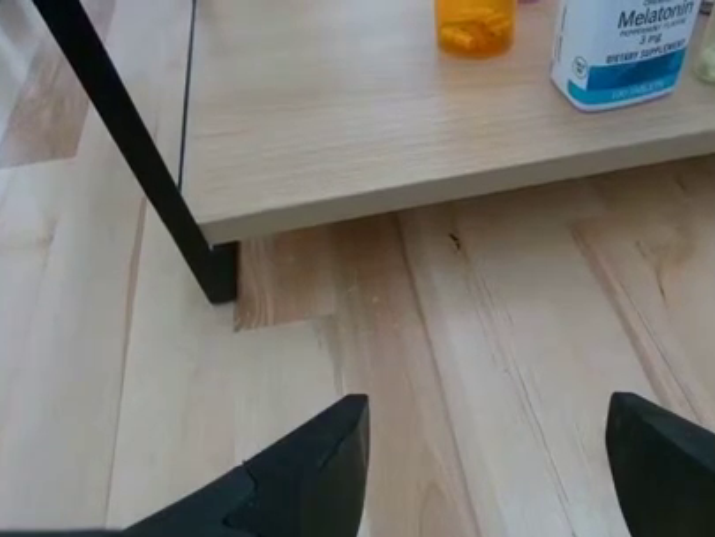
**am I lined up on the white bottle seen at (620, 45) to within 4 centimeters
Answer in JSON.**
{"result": false}

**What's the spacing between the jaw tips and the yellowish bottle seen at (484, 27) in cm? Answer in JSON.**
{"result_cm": 22.3}

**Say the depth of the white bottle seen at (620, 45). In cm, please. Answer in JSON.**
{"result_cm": 21.9}

